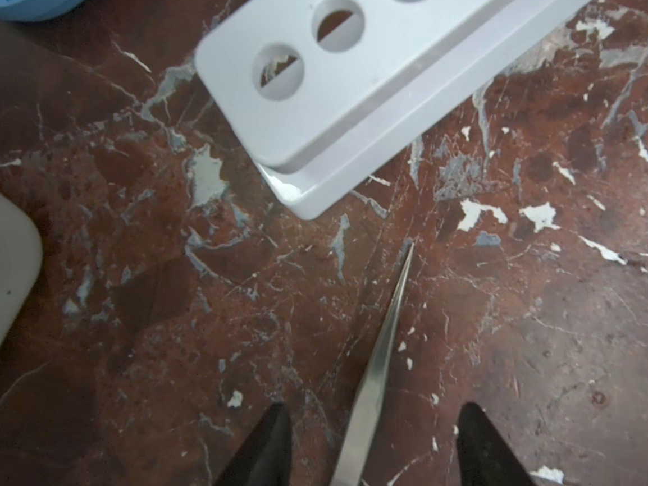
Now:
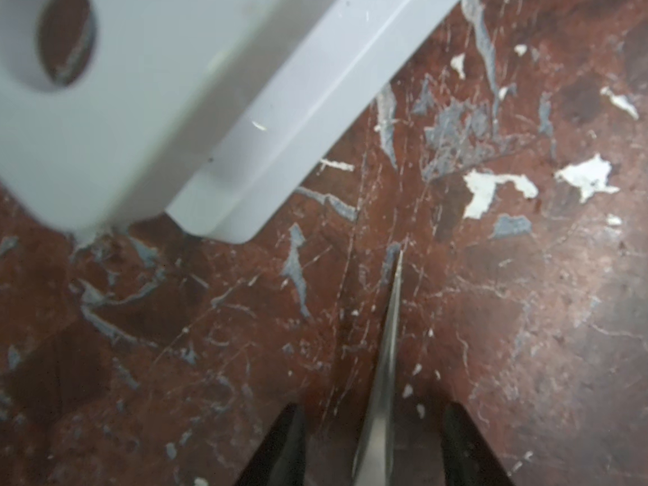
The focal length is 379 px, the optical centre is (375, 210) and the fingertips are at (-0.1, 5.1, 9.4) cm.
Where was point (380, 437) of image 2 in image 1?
[378, 381]
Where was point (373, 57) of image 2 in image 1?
[413, 119]
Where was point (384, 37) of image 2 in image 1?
[422, 108]
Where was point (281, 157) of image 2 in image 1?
[347, 168]
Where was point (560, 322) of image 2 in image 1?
[513, 313]
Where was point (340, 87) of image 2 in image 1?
[390, 133]
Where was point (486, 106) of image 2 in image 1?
[480, 160]
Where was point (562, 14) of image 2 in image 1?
[533, 114]
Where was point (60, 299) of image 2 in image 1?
[171, 238]
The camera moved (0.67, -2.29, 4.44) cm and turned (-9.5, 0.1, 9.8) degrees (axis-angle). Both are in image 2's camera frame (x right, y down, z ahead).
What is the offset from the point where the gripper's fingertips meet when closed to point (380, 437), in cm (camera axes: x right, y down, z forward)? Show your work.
In image 1: (378, 381)
Lens distortion: small
With the camera's turn undone = (378, 381) rotated by (9.5, -0.1, -9.8) degrees = (399, 308)
Disparity in y = 308 - 437 = -129 px
Pixels from centre = 308 - 210 = 98 px
Depth = (focal length * move down - pixels from centre * move ahead) / disparity = (379 * (-2.29) - 98 * 4.44) / (-129) = (-867.91 - 435.12) / (-129) = -1303.03 / (-129) = 10.1 cm
Right of the camera ~ 0.1 cm
Down from the camera ~ 5.7 cm
Offset = (right, down, depth) - fingertips = (0.1, 5.7, 10.1) - (-0.1, 5.1, 9.4) = (0.2, 0.6, 0.7) cm
If I closed now, would that point be between the fingertips? yes
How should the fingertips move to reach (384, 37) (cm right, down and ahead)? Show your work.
In image 1: (422, 108)
Lens distortion: small, but non-square pixels can throw off triangulation
Depth ~ 7.4 cm
Right of the camera ~ 0.2 cm
Down from the camera ~ -3.2 cm
Offset = (right, down, depth) - fingertips = (0.2, -3.2, 7.4) - (-0.1, 5.1, 9.4) = (0.3, -8.3, -2.0) cm
If I closed now, would that point be between the fingertips? no
